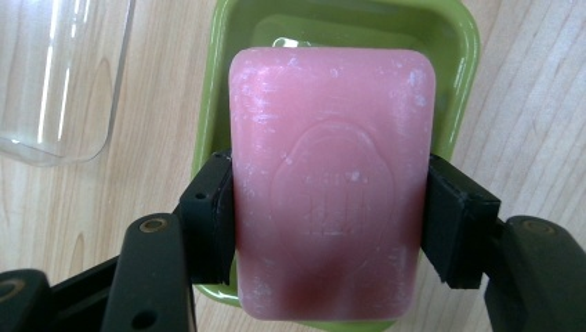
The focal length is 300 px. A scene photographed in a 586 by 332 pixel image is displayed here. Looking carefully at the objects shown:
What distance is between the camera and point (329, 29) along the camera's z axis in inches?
4.63

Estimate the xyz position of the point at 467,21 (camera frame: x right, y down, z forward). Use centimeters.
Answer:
(5.6, -4.7, 9.6)

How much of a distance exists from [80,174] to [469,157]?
19.8cm

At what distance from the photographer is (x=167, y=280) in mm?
53

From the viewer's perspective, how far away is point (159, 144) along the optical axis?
154mm

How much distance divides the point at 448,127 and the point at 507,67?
0.053 meters

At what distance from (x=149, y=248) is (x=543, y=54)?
0.527 feet

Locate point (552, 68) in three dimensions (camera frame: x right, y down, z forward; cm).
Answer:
(10.8, -4.1, 12.4)

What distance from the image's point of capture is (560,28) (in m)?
0.122

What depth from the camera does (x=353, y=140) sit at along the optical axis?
64 mm

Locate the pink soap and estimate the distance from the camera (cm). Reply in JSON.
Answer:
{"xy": [329, 187], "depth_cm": 6.6}

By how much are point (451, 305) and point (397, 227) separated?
107 mm

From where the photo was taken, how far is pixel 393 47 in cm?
11.1

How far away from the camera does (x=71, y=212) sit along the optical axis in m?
0.169

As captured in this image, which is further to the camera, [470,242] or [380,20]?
[380,20]

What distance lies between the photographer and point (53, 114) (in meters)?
0.160

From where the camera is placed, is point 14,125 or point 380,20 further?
point 14,125

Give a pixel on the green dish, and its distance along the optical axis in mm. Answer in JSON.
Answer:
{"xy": [360, 33], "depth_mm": 115}

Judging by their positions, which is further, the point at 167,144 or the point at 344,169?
the point at 167,144
